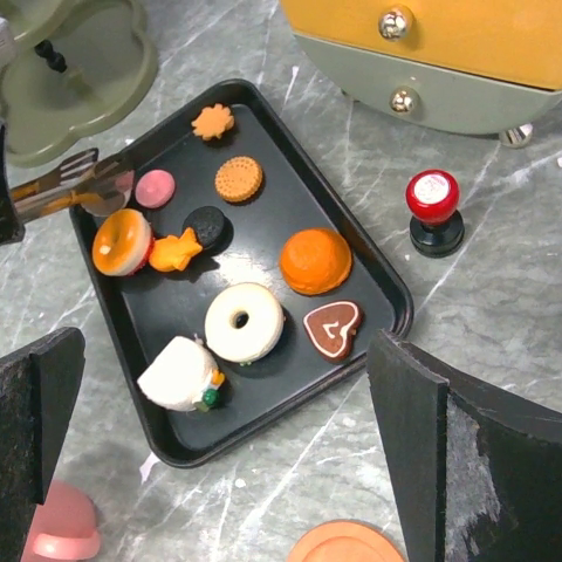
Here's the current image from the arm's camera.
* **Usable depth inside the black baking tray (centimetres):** 2
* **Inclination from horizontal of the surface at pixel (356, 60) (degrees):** 90
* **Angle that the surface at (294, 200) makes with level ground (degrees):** 0
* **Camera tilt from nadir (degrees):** 28
